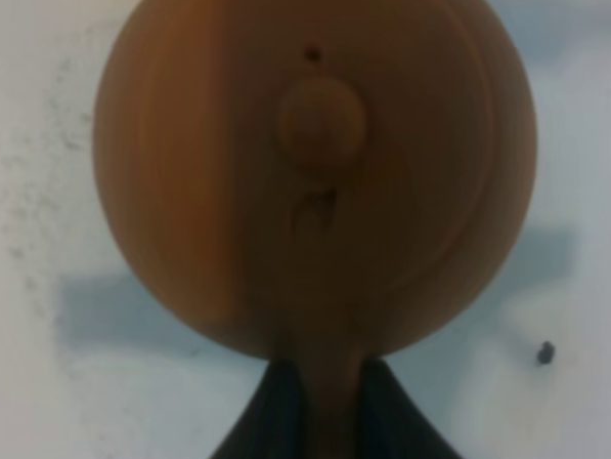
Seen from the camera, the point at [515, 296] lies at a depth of 9.9 in.
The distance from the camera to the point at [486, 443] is 10.2 in.
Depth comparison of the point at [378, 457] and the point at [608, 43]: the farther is the point at [608, 43].
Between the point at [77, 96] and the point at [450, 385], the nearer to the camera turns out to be the point at [77, 96].
